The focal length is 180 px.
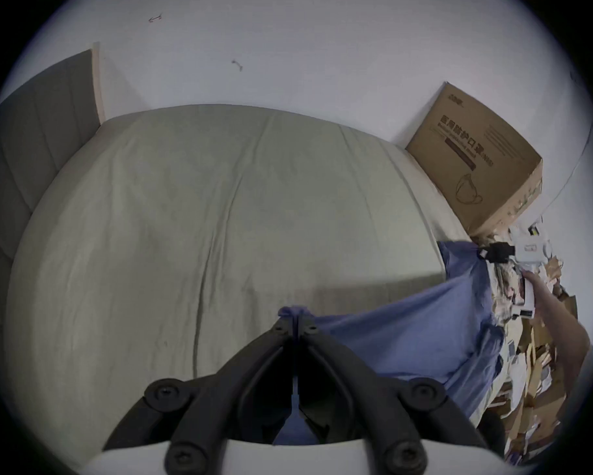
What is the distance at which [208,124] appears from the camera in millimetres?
430

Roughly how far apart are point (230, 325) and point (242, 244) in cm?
11.1

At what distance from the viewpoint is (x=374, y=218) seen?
1.217 ft

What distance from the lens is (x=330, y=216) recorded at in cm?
33.2

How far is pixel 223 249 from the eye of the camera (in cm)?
23.8

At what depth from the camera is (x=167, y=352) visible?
0.145 meters

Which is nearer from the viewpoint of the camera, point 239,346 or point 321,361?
point 321,361

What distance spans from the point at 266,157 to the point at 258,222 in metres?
0.190

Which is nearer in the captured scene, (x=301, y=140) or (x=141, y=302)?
(x=141, y=302)

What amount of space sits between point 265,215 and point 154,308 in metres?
0.209

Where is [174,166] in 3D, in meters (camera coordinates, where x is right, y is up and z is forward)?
(-0.245, 0.145, 0.303)

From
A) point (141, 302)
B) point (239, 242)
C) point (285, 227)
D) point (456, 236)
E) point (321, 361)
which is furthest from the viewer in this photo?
point (456, 236)

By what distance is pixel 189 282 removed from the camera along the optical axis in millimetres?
198

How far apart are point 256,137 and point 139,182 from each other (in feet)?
1.006

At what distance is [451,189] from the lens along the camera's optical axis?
2.083 feet

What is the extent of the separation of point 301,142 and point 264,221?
31.7 centimetres

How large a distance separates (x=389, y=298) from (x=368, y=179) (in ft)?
1.077

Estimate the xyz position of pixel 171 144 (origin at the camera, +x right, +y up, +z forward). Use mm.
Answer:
(-298, 226, 343)

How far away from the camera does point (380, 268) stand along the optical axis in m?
0.296

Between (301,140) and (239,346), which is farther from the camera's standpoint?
(301,140)

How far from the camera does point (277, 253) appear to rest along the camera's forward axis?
0.845 feet

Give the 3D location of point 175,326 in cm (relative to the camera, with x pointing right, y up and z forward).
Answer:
(-13.7, -10.0, 16.5)

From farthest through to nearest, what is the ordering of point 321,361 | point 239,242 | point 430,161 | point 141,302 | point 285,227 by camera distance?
1. point 430,161
2. point 285,227
3. point 239,242
4. point 141,302
5. point 321,361
